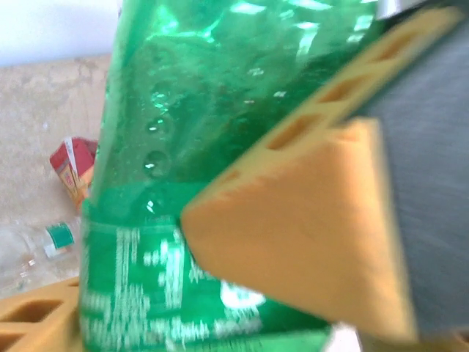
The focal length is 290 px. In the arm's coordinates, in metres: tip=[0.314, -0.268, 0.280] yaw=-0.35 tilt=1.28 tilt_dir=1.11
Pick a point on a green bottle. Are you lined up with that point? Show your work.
Green bottle: pixel (198, 110)
Spot straight below the gripper: (233, 278)
Offset right in the image ≈ -0.026 m
Offset up in the image ≈ 0.017 m
Image right, in the arm's axes = (cos(yaw), sin(yaw)) = (cos(-0.35), sin(-0.35)) = (0.939, -0.343)
Image up, in the arm's axes = (-sin(yaw), cos(yaw)) = (0.343, 0.939)
Move = offset right × image right + offset up × image up = -0.026 × (0.939, -0.343) + 0.017 × (0.343, 0.939) = (-0.019, 0.025) m
New position = tip + move = (0.314, -0.268) + (-0.019, 0.025) = (0.295, -0.243) m
Length of the move = √((-0.019)² + 0.025²) = 0.031 m
Lined up (within 0.02 m)? 0.031 ≥ 0.02, so no
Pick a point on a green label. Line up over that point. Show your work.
Green label: pixel (60, 235)
Spot straight below the gripper: (233, 278)
Offset right in the image ≈ -0.112 m
Offset up in the image ≈ 0.121 m
Image right, in the arm's axes = (cos(yaw), sin(yaw)) = (cos(-0.35), sin(-0.35)) = (0.939, -0.343)
Image up, in the arm's axes = (-sin(yaw), cos(yaw)) = (0.343, 0.939)
Move = offset right × image right + offset up × image up = -0.112 × (0.939, -0.343) + 0.121 × (0.343, 0.939) = (-0.064, 0.152) m
New position = tip + move = (0.314, -0.268) + (-0.064, 0.152) = (0.250, -0.116) m
Length of the move = √((-0.064)² + 0.152²) = 0.165 m
Lined up to begin with (within 0.02 m)? 0.165 ≥ 0.02, so no
